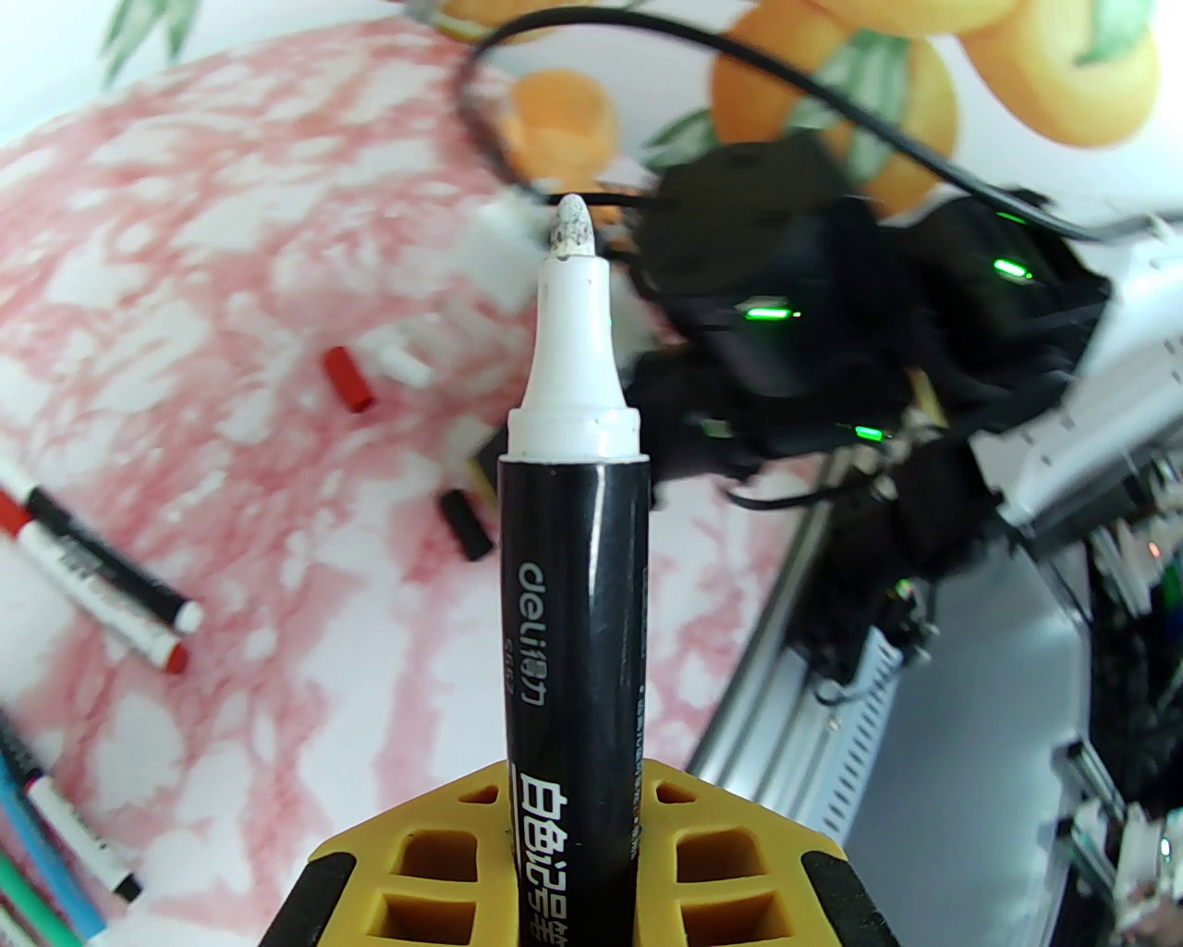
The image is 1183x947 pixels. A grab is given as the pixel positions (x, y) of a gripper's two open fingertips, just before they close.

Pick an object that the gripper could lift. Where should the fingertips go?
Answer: [[384, 395], [421, 357]]

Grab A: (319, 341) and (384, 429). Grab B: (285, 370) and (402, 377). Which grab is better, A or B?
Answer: A

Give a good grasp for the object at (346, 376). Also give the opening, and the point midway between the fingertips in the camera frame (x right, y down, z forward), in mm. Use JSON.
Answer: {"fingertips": [[313, 353], [385, 418]], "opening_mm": 59, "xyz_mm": [-125, -51, 328]}

